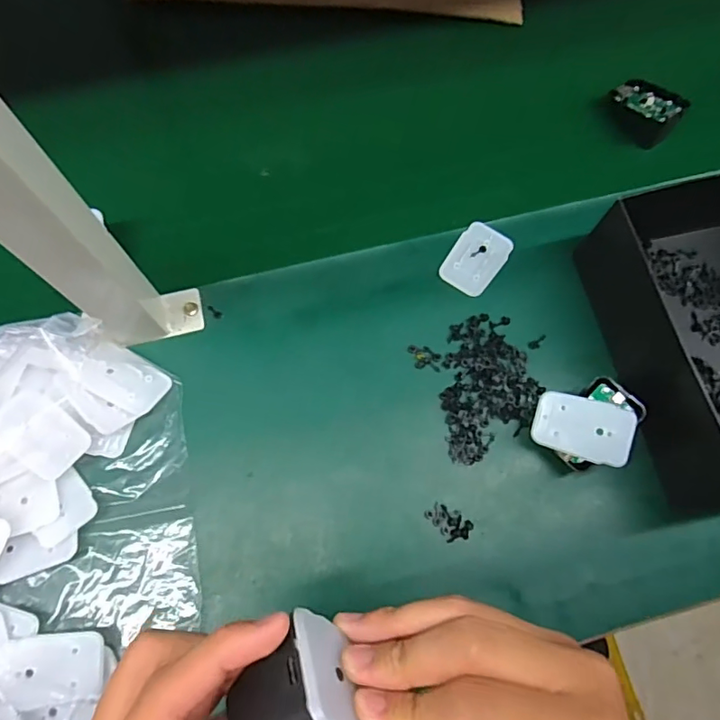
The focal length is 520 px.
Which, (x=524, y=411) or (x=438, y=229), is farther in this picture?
(x=438, y=229)

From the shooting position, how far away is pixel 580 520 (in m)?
0.40

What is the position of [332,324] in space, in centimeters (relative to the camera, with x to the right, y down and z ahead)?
(-2.3, -3.0, 44.4)

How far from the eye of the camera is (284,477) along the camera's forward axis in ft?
1.34

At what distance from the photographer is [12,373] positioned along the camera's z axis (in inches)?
15.97

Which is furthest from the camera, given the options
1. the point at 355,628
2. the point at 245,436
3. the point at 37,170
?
the point at 245,436

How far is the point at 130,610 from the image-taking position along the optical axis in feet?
1.23

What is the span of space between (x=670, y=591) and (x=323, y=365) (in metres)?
0.32

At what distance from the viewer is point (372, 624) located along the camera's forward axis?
215mm

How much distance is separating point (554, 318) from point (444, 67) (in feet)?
1.04

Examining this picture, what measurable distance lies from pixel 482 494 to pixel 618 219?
235 millimetres

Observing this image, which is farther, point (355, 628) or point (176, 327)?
point (176, 327)

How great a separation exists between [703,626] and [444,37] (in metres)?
1.24

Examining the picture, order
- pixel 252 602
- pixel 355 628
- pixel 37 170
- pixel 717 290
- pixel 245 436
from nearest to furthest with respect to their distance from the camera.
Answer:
pixel 355 628 < pixel 37 170 < pixel 252 602 < pixel 245 436 < pixel 717 290

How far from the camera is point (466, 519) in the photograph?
39.8 cm

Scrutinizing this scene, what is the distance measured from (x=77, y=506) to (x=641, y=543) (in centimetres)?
42.8

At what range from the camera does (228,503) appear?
39.9 cm

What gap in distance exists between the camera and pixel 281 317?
1.469 feet

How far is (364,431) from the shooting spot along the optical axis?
0.42m

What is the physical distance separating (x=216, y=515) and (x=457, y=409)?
20.6 centimetres

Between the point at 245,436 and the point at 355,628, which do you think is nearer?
the point at 355,628

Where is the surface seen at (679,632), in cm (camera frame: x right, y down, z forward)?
(68.9, 58.6, 112.3)

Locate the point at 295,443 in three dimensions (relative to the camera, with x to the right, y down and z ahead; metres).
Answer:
(-0.051, 0.067, 0.416)
